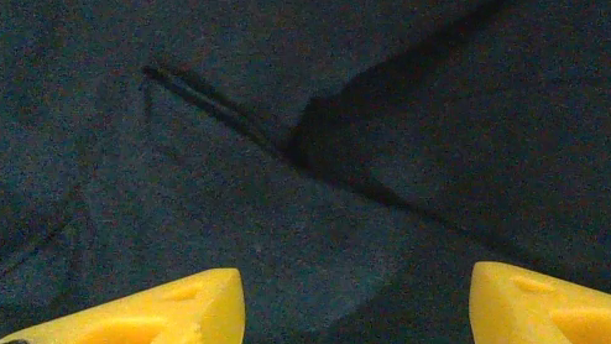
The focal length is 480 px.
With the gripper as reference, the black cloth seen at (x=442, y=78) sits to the right.
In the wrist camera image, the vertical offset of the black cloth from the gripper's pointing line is 2 centimeters up.
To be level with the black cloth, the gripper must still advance 6 centimeters.
